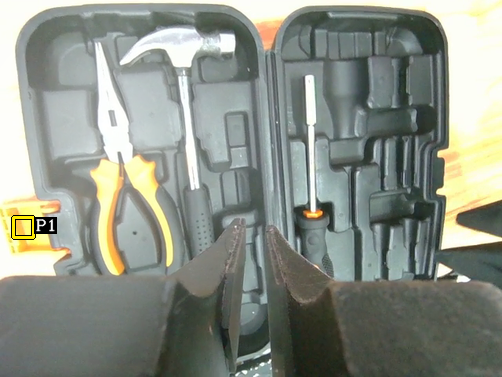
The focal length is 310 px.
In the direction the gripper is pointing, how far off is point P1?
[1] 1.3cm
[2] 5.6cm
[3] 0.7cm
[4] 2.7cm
4
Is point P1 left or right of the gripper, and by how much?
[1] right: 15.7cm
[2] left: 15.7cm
2
